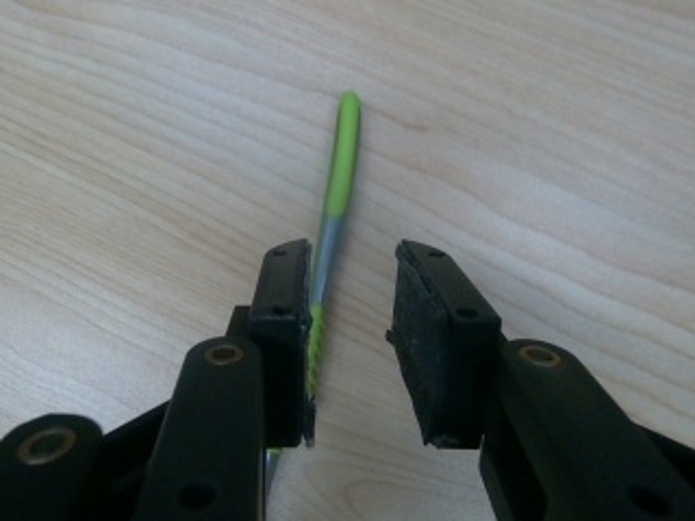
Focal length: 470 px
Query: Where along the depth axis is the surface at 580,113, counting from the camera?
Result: approx. 18.8 cm
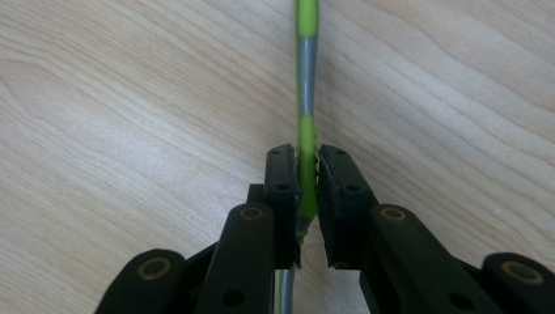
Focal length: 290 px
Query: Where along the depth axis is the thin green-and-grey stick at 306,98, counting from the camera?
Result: approx. 9.6 cm
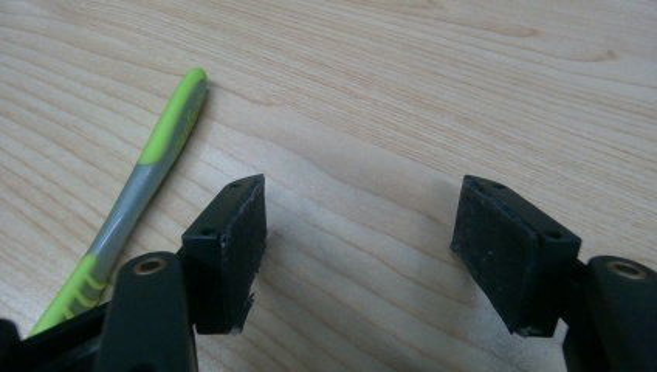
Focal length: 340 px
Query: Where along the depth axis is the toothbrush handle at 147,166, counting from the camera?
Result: approx. 10.8 cm
